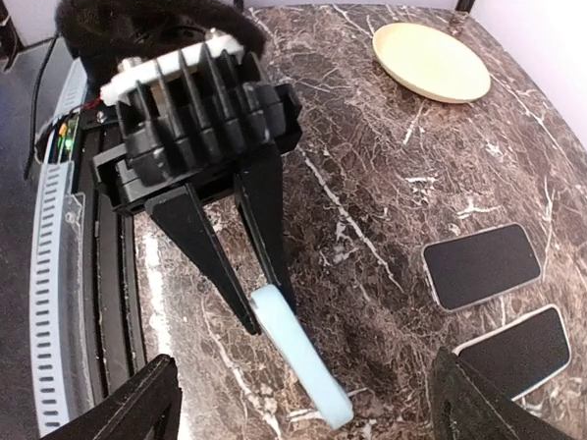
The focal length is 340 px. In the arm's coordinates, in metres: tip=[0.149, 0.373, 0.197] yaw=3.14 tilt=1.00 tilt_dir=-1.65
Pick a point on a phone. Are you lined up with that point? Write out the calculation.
Phone: at (526, 352)
Where the gripper would land if lowered vertically: (296, 380)
Offset right in the image: about 0.241 m
Offset up in the image: about 0.007 m
Image right, in the arm's axes = (cos(yaw), sin(yaw)) = (cos(3.14), sin(3.14)) = (-1.000, 0.002)
Image up, in the arm's axes = (-sin(yaw), cos(yaw)) = (-0.002, -1.000)
Move = offset right * image right + offset up * image up = 0.241 * (-1.000, 0.002) + 0.007 * (-0.002, -1.000) = (-0.241, -0.007) m
Goal = tip + move = (0.149, 0.373) + (-0.241, -0.007) = (-0.092, 0.366) m
Length of the move = sqrt((-0.241)^2 + (-0.007)^2) = 0.241 m
Lined up (within 0.02 m)? 0.241 >= 0.02, so no
